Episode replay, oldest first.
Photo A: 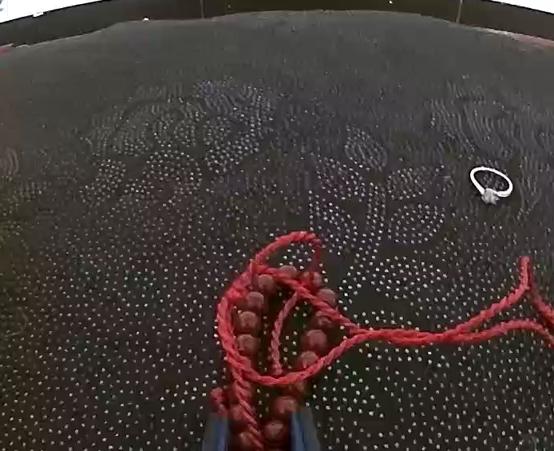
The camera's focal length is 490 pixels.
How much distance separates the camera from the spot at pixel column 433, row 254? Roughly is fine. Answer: 16 centimetres from the camera.
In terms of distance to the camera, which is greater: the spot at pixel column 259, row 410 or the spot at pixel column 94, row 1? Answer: the spot at pixel column 94, row 1
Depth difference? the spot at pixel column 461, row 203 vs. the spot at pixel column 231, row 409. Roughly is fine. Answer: About 7 centimetres further away.
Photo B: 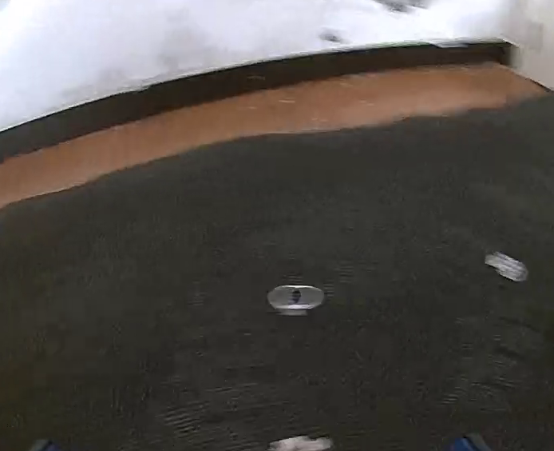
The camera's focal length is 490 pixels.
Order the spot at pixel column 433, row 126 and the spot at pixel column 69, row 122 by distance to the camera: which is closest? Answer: The spot at pixel column 433, row 126.
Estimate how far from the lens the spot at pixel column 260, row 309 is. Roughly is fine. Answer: Its depth is about 26 centimetres.
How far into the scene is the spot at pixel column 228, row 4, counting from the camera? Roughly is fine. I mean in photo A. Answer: I'd estimate 136 centimetres.
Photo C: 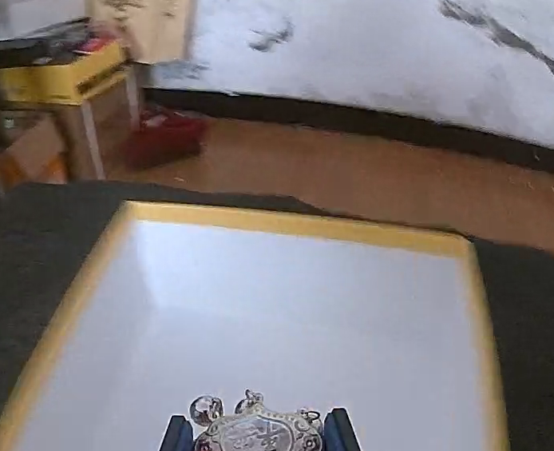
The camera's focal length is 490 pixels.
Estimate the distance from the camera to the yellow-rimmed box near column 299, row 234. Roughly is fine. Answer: Roughly 34 centimetres from the viewpoint.
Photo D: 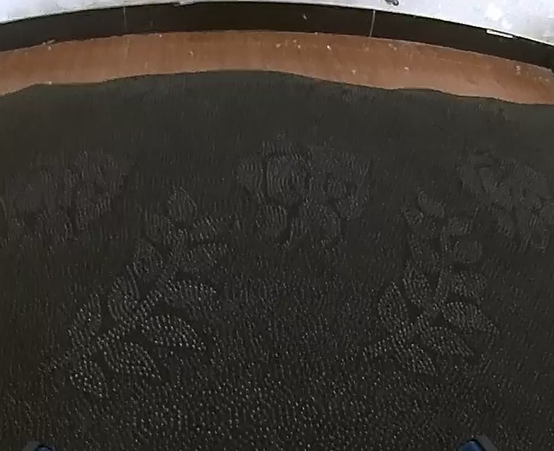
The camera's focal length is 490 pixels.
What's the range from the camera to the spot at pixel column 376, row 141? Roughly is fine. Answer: That's 36 centimetres.
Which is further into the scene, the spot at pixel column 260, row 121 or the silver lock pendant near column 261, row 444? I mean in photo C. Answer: The spot at pixel column 260, row 121 is more distant.
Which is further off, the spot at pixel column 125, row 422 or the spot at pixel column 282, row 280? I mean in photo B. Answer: I think the spot at pixel column 282, row 280.
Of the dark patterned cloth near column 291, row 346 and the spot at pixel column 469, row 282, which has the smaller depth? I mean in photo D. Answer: Looks like the dark patterned cloth near column 291, row 346.
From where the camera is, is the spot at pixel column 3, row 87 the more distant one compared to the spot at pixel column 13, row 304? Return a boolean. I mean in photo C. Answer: true
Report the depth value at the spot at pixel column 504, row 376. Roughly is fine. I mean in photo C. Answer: It's roughly 36 centimetres from the lens.
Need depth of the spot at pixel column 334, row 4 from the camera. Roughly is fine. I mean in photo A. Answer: I'd estimate 137 centimetres.
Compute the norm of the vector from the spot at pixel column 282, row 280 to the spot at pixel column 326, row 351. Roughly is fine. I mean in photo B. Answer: Around 6 centimetres.
